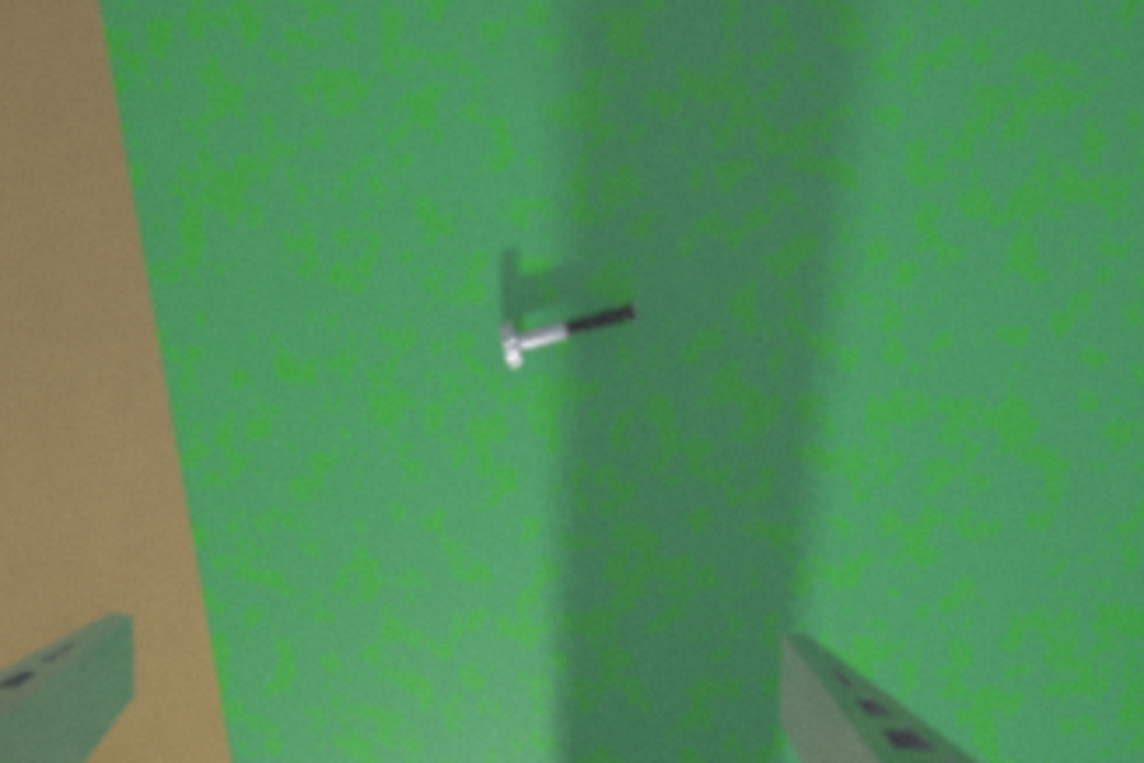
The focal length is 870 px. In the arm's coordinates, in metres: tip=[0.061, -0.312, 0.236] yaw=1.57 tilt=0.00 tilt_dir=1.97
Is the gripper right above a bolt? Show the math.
Bolt: at (561, 330)
Going straight down, the gripper lands at: (495, 421)
Offset right in the image ≈ 0.020 m
Offset up in the image ≈ 0.031 m
Image right, in the arm's axes = (cos(yaw), sin(yaw)) = (cos(1.57), sin(1.57)) = (0.001, 1.000)
Image up, in the arm's axes = (-sin(yaw), cos(yaw)) = (-1.000, 0.001)
Move = offset right × image right + offset up × image up = 0.020 × (0.001, 1.000) + 0.031 × (-1.000, 0.001) = (-0.031, 0.020) m
New position = tip + move = (0.061, -0.312) + (-0.031, 0.020) = (0.030, -0.292) m
Distance to move = √((-0.031)² + 0.020²) = 0.037 m
Lined up (within 0.02 m)? 0.037 ≥ 0.02, so no
